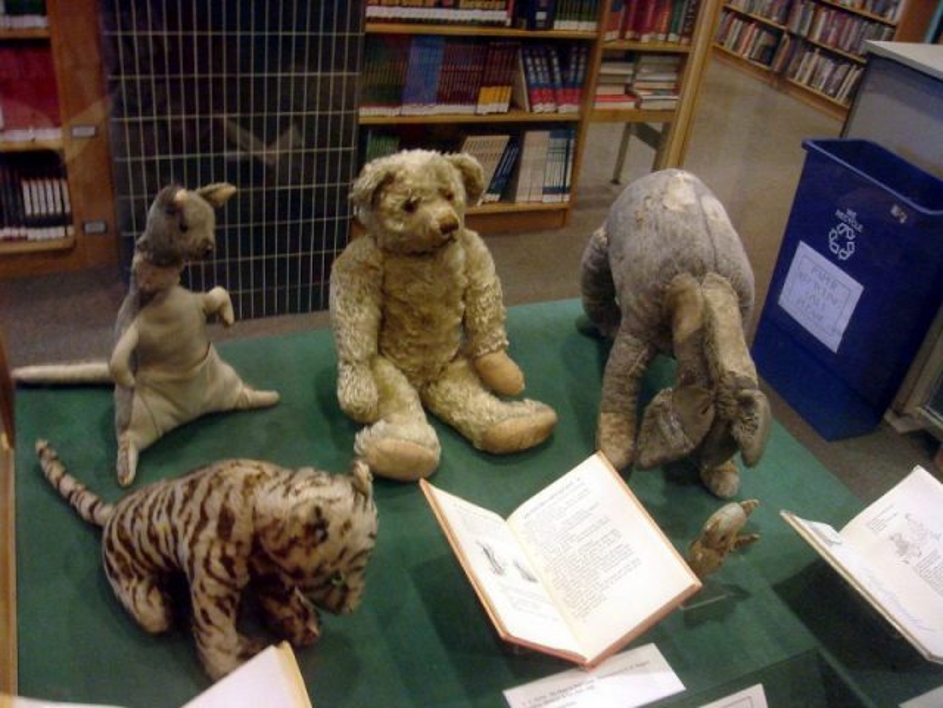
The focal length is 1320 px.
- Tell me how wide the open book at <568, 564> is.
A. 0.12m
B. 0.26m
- B
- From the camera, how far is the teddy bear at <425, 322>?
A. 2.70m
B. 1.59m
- B
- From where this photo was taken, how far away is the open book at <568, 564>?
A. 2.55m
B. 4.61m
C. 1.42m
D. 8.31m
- C
